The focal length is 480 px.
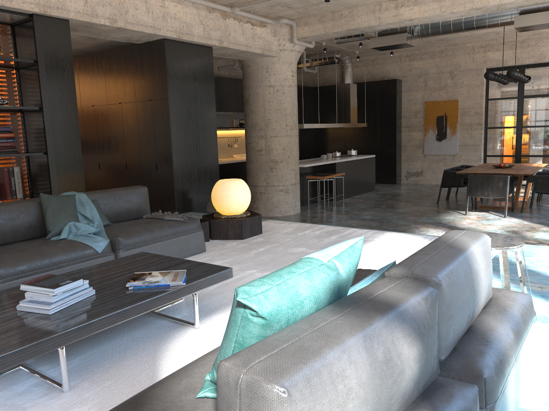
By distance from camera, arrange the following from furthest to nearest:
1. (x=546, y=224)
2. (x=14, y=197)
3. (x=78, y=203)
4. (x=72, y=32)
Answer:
(x=546, y=224) → (x=72, y=32) → (x=14, y=197) → (x=78, y=203)

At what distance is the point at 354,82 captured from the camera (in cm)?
1466

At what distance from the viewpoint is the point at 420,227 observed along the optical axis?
7819 mm

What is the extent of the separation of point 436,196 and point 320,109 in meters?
5.22

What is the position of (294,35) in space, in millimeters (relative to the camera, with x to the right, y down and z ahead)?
(363, -3073, 8584)

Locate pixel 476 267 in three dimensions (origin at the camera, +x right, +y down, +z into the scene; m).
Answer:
(0.82, 0.25, 1.93)

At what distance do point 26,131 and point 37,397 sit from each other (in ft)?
14.8

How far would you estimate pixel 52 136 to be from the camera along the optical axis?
5.49m

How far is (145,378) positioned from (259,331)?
51.8 inches

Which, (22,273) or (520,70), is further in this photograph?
(520,70)

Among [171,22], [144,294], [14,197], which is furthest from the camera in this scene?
[171,22]

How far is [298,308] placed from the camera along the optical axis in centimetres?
131

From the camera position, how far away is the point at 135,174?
760cm

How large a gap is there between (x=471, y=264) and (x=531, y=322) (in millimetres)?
578

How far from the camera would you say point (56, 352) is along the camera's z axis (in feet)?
8.62

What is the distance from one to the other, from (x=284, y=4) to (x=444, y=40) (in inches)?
242

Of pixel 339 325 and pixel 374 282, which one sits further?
pixel 374 282

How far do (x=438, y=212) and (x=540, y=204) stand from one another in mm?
2301

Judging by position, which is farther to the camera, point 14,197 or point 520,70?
point 520,70

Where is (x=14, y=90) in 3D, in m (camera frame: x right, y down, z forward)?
(-3.12, -1.38, 5.70)

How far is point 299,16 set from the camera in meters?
8.48

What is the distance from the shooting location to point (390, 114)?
13731 millimetres

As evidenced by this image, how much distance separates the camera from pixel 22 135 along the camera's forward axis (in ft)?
19.1
